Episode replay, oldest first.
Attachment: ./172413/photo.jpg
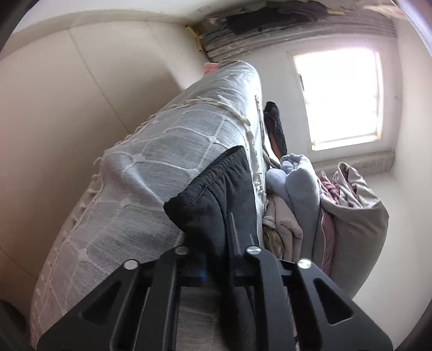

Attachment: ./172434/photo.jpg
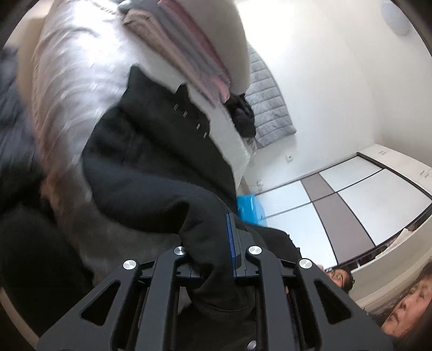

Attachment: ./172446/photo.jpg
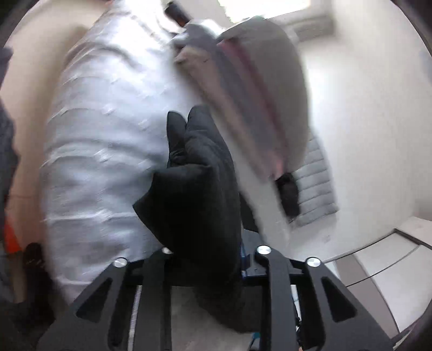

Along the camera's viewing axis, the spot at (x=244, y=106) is 69 cm out.
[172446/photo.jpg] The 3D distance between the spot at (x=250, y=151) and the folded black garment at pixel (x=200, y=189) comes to 79 cm.
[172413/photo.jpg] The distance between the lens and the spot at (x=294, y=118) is 199 cm.
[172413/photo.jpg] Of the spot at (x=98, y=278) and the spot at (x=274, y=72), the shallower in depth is the spot at (x=98, y=278).
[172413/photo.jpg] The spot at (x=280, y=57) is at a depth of 147 cm.
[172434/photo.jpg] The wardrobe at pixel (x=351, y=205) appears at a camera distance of 127 cm.
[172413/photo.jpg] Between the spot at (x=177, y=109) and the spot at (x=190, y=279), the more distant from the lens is the spot at (x=177, y=109).
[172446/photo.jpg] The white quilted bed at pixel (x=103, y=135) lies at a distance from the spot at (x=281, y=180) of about 150 cm.
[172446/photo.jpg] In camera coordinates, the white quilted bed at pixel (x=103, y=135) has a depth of 19 cm.
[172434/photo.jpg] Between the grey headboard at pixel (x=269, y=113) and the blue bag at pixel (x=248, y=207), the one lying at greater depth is the grey headboard.
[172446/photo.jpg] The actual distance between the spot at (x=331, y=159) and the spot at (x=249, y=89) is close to 191 cm.
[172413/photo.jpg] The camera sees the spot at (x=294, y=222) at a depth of 44 cm.
